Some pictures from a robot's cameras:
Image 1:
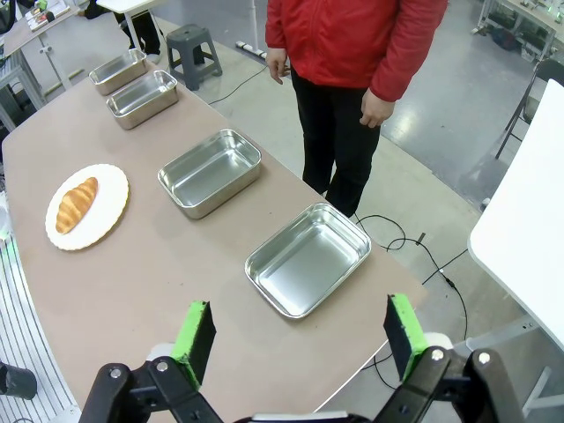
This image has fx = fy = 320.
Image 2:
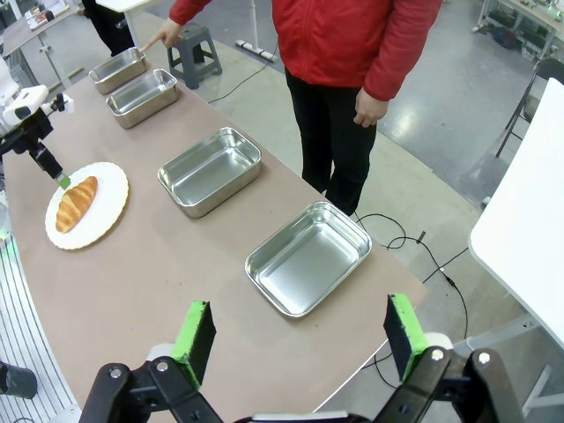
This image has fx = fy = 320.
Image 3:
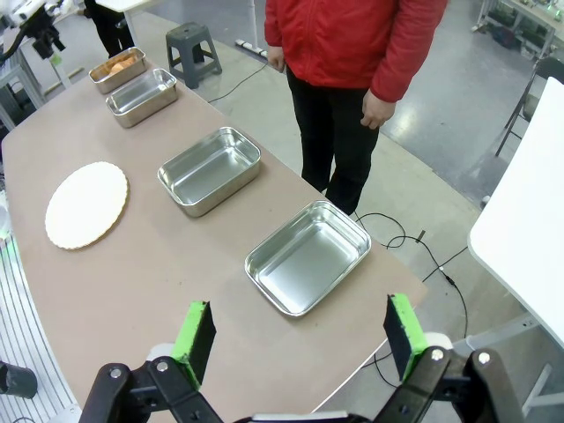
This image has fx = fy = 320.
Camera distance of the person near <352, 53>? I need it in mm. 691mm.
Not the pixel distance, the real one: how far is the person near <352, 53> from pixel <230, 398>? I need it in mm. 765mm.
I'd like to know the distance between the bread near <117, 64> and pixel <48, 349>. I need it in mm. 887mm.
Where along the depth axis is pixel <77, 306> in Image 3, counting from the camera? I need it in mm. 500mm.
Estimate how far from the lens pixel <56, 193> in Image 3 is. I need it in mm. 621mm.
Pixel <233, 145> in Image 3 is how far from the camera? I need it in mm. 646mm.
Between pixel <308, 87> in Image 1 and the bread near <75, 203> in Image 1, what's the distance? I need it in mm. 793mm.
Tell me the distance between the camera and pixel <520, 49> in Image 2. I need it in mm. 2748mm.
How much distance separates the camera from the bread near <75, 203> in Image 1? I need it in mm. 573mm.
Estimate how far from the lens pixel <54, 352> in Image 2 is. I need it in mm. 451mm.
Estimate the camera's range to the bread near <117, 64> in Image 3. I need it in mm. 883mm.
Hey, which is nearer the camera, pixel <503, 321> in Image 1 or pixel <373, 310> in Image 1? Pixel <373, 310> in Image 1.
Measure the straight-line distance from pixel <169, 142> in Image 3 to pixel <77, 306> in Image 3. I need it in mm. 416mm.
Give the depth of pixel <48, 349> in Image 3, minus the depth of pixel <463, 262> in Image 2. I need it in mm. -883mm.
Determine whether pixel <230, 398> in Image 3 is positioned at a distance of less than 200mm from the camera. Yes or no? No.
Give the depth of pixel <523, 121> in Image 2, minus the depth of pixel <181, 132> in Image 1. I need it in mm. 1332mm.
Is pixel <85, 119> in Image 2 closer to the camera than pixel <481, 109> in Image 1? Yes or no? Yes.
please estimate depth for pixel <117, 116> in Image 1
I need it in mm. 694mm.
